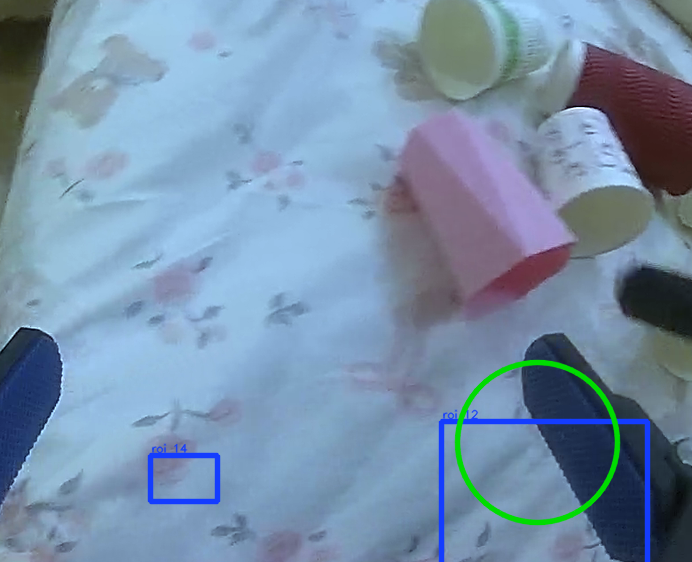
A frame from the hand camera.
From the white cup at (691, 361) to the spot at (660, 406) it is 3.4 centimeters.
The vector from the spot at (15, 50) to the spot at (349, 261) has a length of 89.2 centimeters.
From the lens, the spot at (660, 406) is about 29.6 centimeters away.
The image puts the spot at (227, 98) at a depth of 28.3 centimeters.
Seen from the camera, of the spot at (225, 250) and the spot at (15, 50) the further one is the spot at (15, 50).
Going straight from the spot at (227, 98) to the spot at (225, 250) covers 9.0 centimeters.
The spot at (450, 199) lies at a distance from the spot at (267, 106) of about 11.7 centimeters.
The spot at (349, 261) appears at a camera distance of 27.8 centimeters.
